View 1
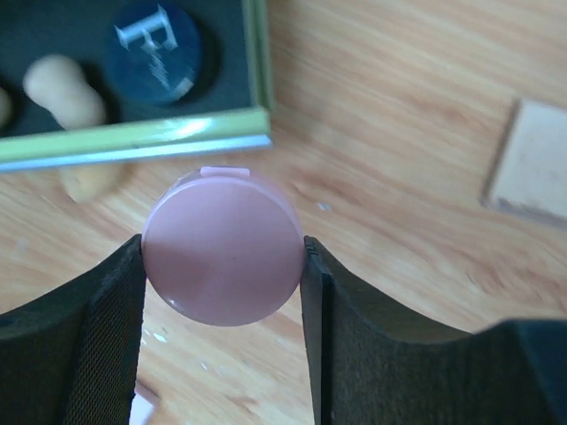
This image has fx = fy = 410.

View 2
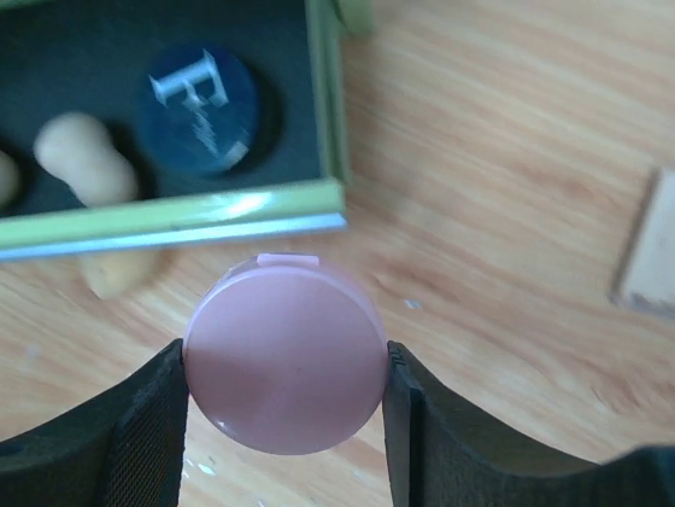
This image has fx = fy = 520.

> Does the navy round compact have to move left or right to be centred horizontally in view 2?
right
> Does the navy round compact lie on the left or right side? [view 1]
left
